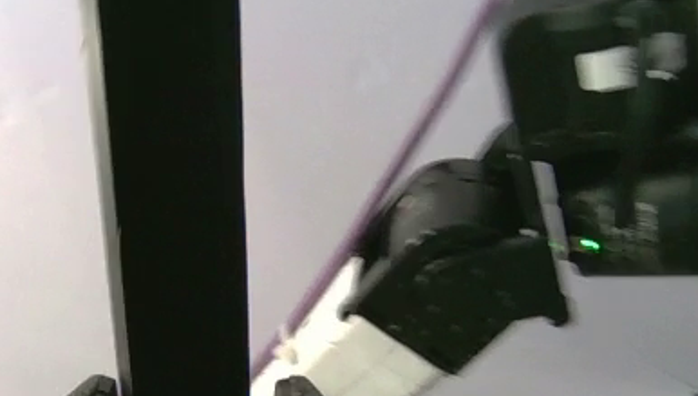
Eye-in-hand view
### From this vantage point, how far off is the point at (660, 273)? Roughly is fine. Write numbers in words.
thirty-two centimetres

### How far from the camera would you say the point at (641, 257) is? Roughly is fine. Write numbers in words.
thirty-two centimetres

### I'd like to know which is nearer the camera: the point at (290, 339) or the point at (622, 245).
the point at (622, 245)

